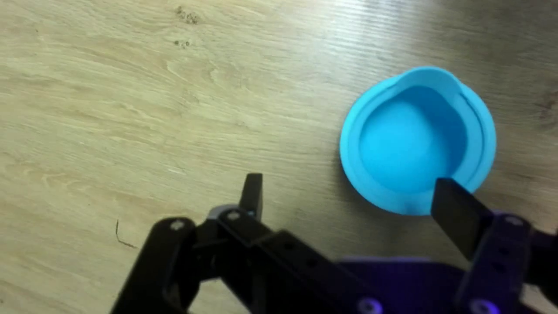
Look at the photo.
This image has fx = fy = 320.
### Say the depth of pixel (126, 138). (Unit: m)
~0.356 meters

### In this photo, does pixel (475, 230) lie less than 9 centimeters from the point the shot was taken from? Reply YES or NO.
NO

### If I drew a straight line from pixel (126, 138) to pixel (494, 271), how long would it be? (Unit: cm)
~36.0 centimeters

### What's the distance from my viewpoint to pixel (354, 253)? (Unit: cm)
~32.0 centimeters

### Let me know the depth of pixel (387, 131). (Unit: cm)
~29.4 centimeters

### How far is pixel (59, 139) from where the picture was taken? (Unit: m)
~0.376 meters

